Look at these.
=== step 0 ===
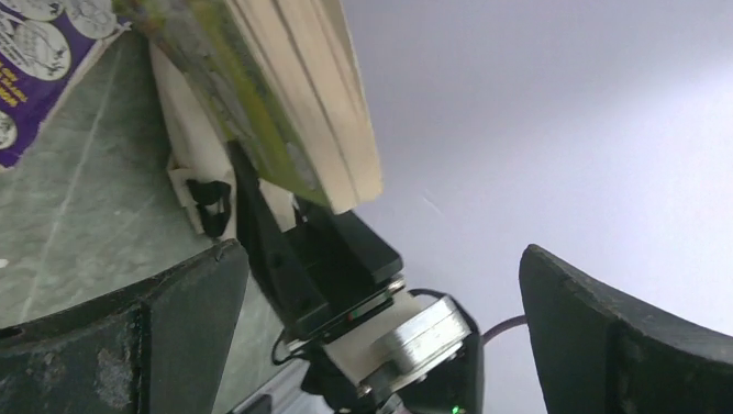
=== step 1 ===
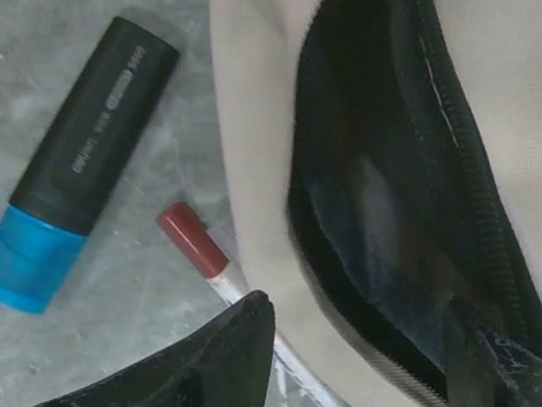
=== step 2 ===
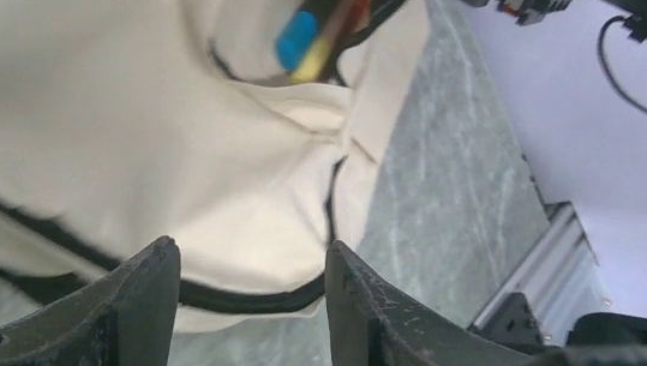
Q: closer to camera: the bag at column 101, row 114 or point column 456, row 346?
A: point column 456, row 346
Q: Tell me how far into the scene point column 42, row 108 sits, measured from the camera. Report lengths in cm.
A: 21.0
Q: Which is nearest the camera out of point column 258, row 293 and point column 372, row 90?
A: point column 258, row 293
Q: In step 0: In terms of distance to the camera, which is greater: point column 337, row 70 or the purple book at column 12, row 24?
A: purple book at column 12, row 24
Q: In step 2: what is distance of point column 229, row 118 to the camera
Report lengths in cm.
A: 31.6
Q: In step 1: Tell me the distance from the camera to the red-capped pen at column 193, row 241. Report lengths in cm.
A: 23.1
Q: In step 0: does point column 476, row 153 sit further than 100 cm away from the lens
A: No.
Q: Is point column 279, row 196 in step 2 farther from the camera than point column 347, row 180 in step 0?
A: Yes.
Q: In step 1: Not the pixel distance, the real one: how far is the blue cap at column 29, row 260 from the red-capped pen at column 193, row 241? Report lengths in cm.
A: 5.5
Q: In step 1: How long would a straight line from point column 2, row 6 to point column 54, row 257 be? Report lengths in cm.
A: 8.5
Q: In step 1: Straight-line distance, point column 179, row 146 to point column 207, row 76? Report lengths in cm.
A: 2.8
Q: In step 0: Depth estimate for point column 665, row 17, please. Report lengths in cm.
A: 66.3
